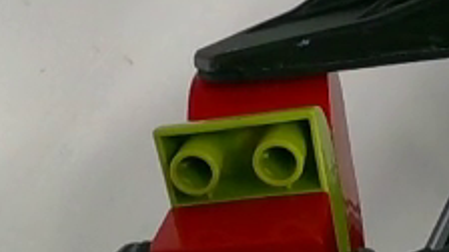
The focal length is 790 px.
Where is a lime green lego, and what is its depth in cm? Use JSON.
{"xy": [253, 155], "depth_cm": 14.7}
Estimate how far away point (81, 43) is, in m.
0.336
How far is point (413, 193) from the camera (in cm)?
48.5
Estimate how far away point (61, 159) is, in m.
0.326
